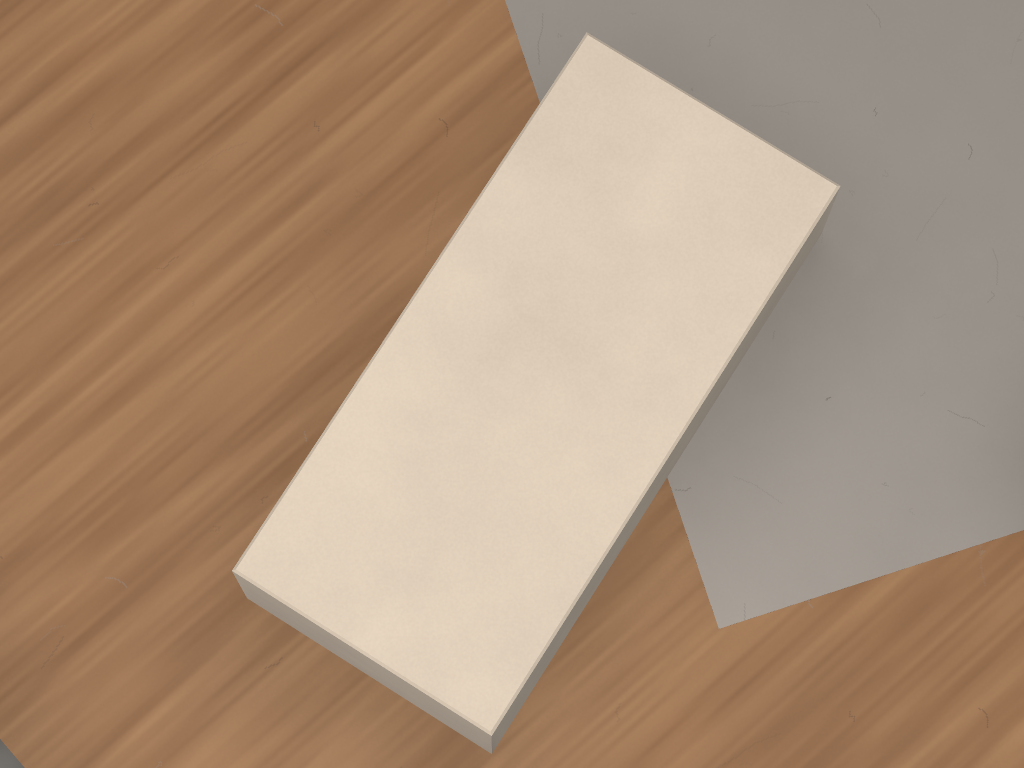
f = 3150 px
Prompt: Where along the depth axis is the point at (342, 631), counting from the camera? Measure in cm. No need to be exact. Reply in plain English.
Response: The camera is 82 centimeters from the point at (342, 631).

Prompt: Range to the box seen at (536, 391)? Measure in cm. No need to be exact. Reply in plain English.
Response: The box seen at (536, 391) sits about 84 centimeters away.

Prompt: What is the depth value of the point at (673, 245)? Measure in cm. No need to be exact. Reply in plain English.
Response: The point at (673, 245) sits about 85 centimeters away.

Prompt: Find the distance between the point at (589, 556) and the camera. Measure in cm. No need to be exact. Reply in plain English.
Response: The depth is 83 centimeters.

